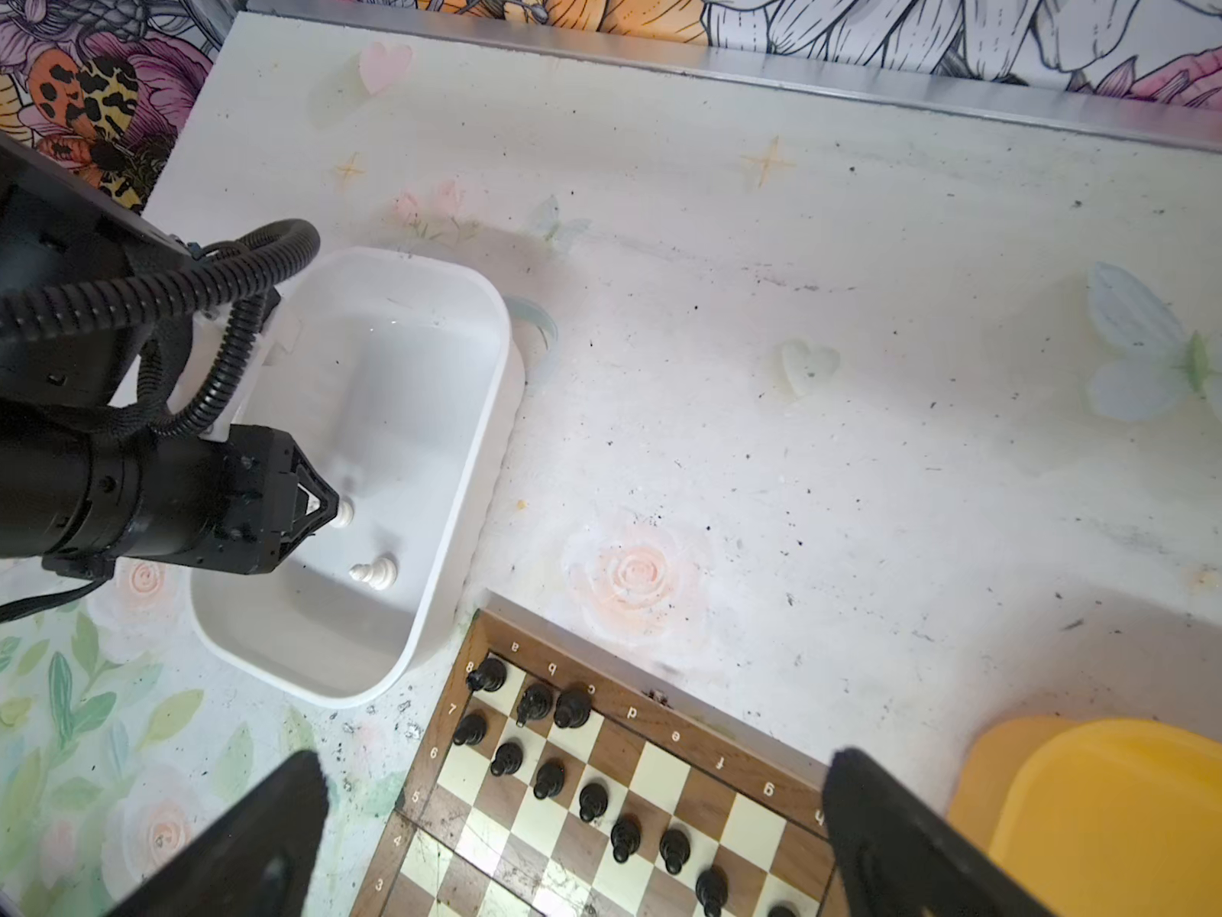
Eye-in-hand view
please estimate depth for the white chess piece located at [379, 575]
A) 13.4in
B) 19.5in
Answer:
A
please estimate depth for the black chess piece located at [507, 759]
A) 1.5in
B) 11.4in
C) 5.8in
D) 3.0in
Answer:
B
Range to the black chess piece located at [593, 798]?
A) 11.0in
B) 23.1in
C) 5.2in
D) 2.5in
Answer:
A
